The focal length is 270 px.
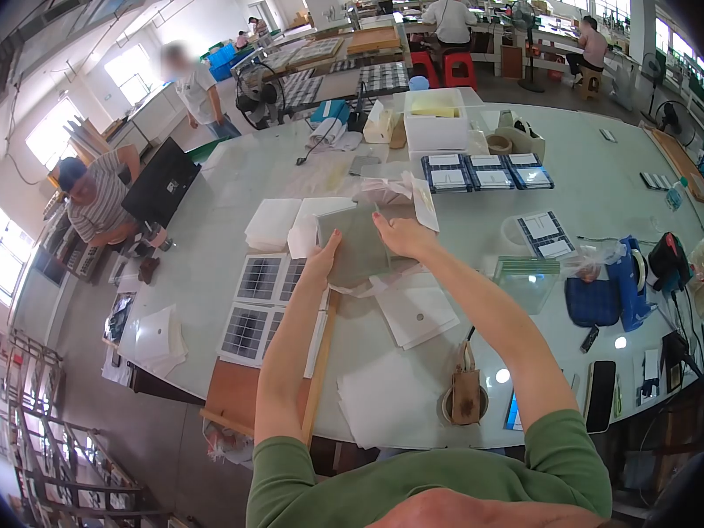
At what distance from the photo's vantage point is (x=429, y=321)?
53.0 centimetres

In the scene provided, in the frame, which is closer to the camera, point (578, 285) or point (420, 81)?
point (578, 285)

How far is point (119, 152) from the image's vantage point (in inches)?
37.28

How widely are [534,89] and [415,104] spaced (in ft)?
9.155

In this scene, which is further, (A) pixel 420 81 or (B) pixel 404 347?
(A) pixel 420 81

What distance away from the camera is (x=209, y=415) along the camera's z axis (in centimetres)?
49.6

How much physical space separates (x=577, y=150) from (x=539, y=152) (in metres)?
0.452

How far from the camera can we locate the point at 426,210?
466mm

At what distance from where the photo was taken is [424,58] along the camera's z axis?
2013 millimetres

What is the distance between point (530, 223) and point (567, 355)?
303mm

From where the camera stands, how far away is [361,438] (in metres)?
0.444

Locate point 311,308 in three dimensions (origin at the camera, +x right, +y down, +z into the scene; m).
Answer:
(-0.071, 0.079, 0.468)

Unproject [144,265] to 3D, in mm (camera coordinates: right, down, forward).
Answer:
(-814, 10, 834)

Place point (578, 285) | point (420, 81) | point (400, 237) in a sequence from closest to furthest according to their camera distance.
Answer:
point (400, 237), point (578, 285), point (420, 81)

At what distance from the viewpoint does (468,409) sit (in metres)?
0.407

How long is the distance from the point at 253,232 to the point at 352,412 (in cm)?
52.8

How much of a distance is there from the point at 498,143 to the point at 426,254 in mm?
598

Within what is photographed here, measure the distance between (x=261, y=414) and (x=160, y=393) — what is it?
865 mm

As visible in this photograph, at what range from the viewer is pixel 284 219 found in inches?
27.73

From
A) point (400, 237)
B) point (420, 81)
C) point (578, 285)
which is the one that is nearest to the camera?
point (400, 237)

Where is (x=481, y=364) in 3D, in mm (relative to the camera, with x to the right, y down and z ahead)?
(248, 191, 447)

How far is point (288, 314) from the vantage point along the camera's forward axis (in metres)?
0.436

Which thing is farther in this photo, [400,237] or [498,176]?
[498,176]
